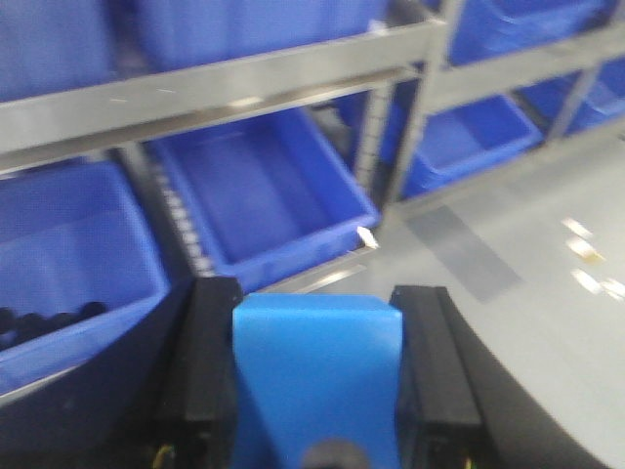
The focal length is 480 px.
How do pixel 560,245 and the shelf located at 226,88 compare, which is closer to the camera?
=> The shelf located at 226,88
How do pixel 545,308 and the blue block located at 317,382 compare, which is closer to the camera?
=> The blue block located at 317,382
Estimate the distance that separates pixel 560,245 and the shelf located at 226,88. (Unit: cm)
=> 131.9cm
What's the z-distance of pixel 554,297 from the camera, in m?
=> 1.401m
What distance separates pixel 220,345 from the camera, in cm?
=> 9.1cm
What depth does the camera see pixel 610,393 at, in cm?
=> 122.0cm
